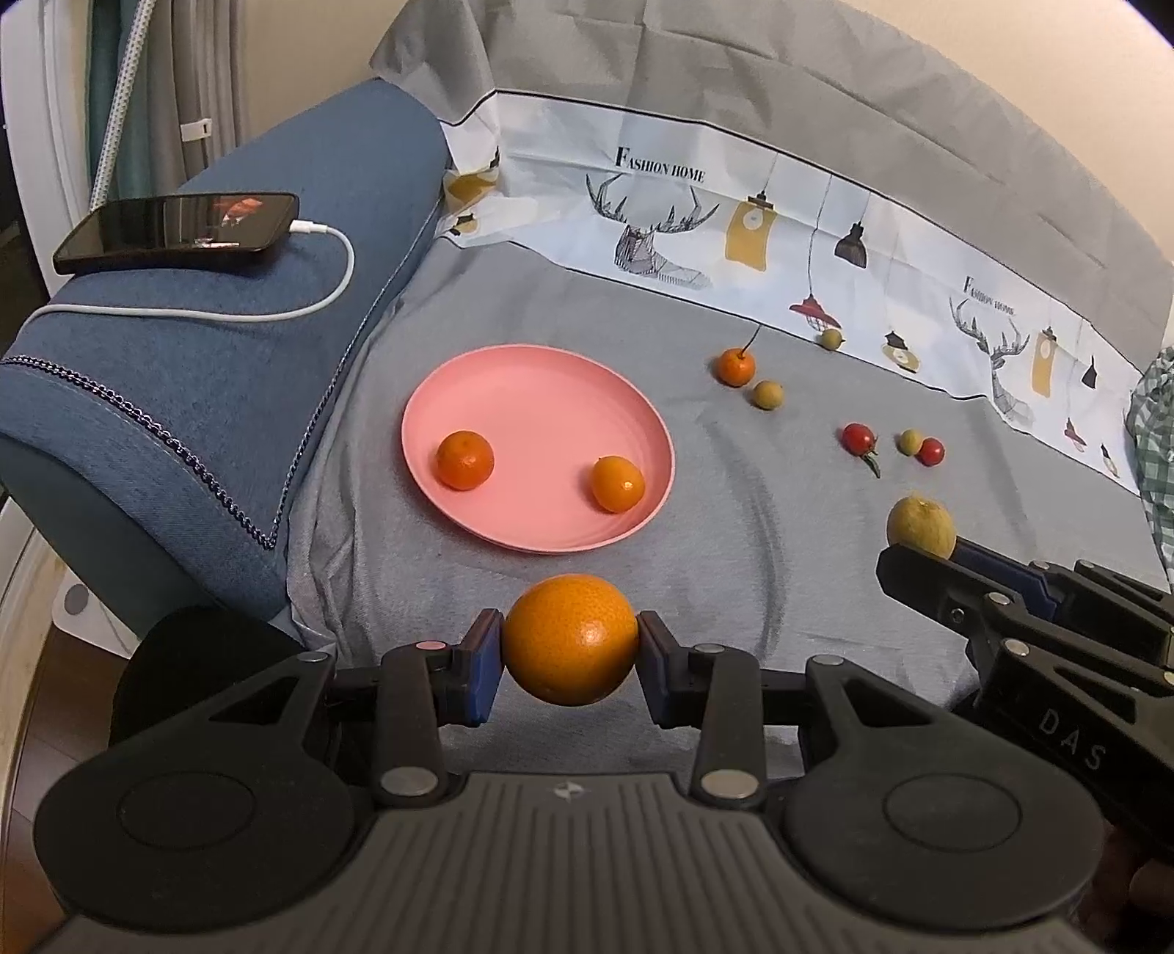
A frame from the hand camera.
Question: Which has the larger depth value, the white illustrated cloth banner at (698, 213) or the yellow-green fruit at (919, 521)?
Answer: Between the white illustrated cloth banner at (698, 213) and the yellow-green fruit at (919, 521), the more distant from the lens is the white illustrated cloth banner.

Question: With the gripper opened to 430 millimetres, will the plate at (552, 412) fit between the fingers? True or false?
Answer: True.

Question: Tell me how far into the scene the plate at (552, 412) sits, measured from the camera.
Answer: The plate at (552, 412) lies at roughly 439 millimetres from the camera.

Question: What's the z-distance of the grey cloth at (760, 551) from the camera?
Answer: The estimated depth of the grey cloth at (760, 551) from the camera is 399 millimetres.

